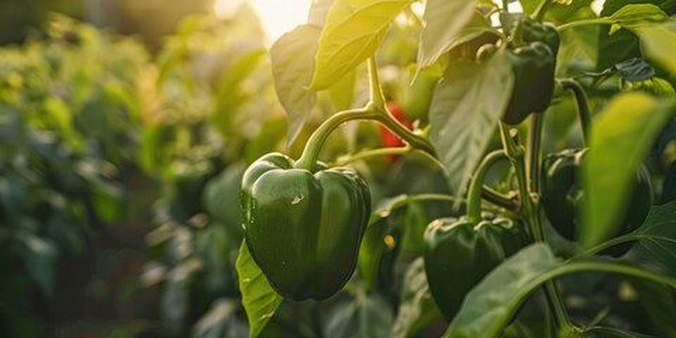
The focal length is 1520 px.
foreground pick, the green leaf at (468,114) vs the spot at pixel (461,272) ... green leaf at (468,114)
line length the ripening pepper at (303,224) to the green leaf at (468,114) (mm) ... 159
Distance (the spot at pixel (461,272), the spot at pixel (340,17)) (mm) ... 228
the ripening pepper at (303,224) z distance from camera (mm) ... 1042
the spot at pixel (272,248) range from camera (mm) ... 1046
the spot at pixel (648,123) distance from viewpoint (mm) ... 746
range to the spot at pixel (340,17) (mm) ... 1006
